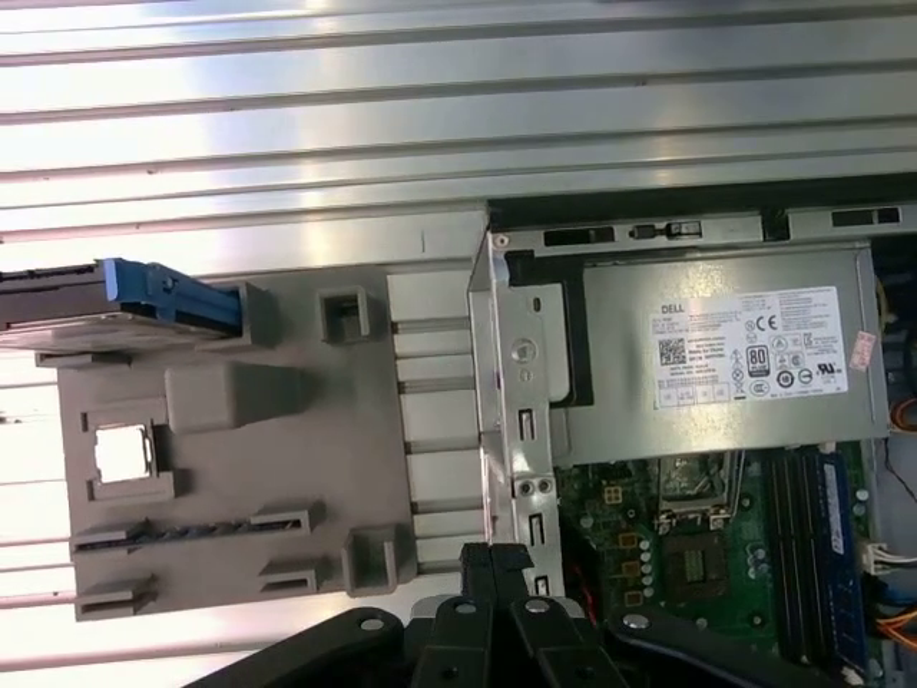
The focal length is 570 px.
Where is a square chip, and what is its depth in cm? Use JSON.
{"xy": [695, 569], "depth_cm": 35.8}
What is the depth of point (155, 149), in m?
0.38
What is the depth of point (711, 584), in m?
0.36
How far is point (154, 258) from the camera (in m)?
0.38
